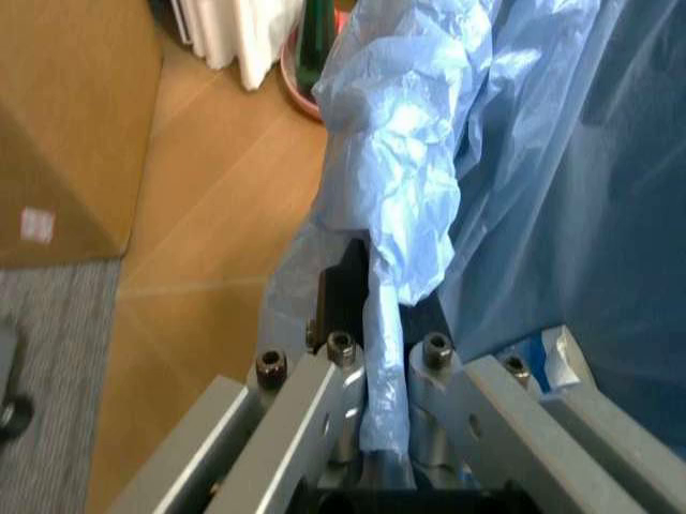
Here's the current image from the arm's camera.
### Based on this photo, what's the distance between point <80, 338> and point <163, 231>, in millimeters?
Approx. 148 mm

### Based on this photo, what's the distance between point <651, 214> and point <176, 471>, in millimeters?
Approx. 231 mm

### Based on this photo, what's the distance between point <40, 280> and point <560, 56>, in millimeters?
Approx. 611 mm

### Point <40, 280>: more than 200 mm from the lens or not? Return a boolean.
True

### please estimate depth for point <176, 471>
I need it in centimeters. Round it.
Approx. 6 cm

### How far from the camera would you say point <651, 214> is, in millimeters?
Approx. 182 mm

